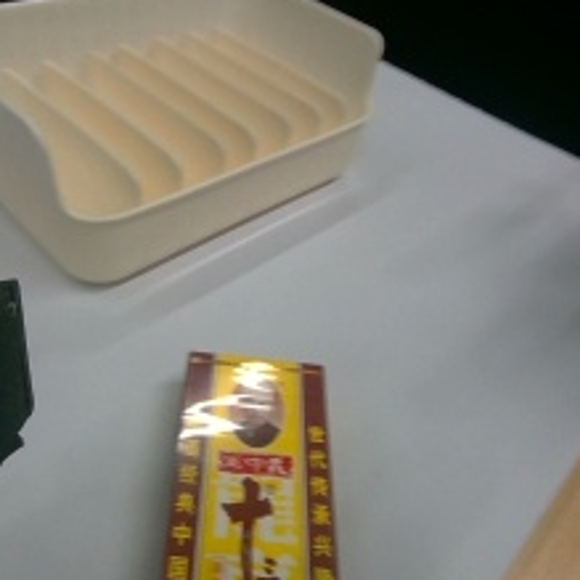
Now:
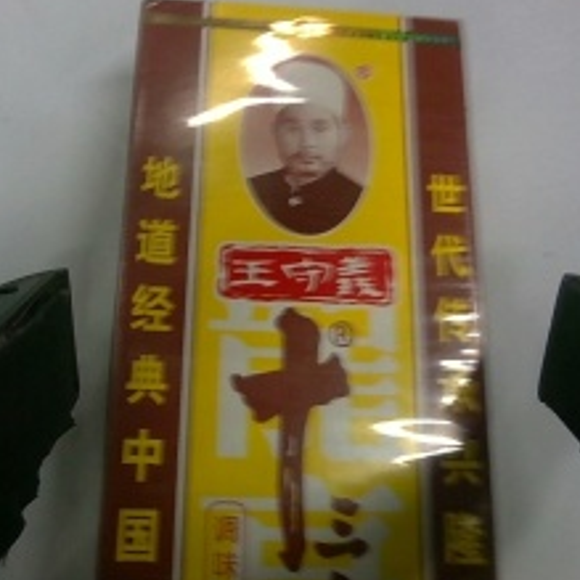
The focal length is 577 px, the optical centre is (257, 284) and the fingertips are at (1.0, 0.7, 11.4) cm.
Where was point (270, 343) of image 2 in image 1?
[238, 491]
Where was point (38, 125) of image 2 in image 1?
[130, 404]
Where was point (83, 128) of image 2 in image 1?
[151, 407]
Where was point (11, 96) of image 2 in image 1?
[118, 390]
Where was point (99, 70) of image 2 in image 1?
[162, 379]
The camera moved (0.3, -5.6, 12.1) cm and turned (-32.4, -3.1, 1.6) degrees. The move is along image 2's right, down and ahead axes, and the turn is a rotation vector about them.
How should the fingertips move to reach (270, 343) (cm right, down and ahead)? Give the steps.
In image 1: (238, 491)
Lens distortion: small
Corrected for the turn = (238, 491) rotated by (32.4, 3.1, -1.6) degrees = (271, 154)
Shift in y = 154 - 343 = -189 px
Pixels from centre = 154 - 284 = -130 px
Depth = (focal length * move down - pixels from centre * move ahead) / shift = (577 * (-5.6) - (-130) * 12.1) / (-189) = (-3231.2 - (-1573)) / (-189) = -1658.2 / (-189) = 8.8 cm
Right of the camera = (x - centre x) * depth / focal length = (270 - 257) * 8.8 / 577 = 0.2 cm
Down from the camera = (y - centre y) * depth / focal length = (343 - 284) * 8.8 / 577 = 0.9 cm
From the fingertips = (right, down, depth) - fingertips = (0.2, 0.9, 8.8) - (1.0, 0.7, 11.4) = (-0.8, 0.2, -2.6) cm
Between the fingers? maybe
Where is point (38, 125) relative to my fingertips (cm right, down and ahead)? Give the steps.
In image 1: (130, 404)
Lens distortion: small
Corrected for the turn = (130, 404) rotated by (32.4, 3.1, -1.6) degrees = (157, 70)
Shift in x = 157 - 38 = 119 px
Pixels from centre = 157 - 257 = -100 px
Depth = (focal length * move right - pixels from centre * move ahead) / shift = (577 * 0.3 - (-100) * 12.1) / 119 = (173.1 - (-1210)) / 119 = 1383.1 / 119 = 11.6 cm
Right of the camera = (x - centre x) * depth / focal length = (38 - 257) * 11.6 / 577 = -4.4 cm
Down from the camera = (y - centre y) * depth / focal length = (125 - 284) * 11.6 / 577 = -3.2 cm
From the fingertips = (right, down, depth) - fingertips = (-4.4, -3.2, 11.6) - (1.0, 0.7, 11.4) = (-5.4, -3.9, 0.2) cm
Between the fingers? no
